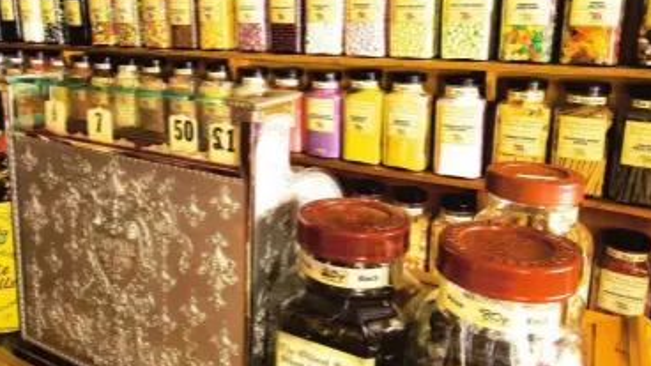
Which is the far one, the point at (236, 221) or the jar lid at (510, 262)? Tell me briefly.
The point at (236, 221) is more distant.
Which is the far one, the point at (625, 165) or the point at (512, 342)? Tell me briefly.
The point at (625, 165) is more distant.
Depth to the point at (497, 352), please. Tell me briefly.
Approximately 528 millimetres.
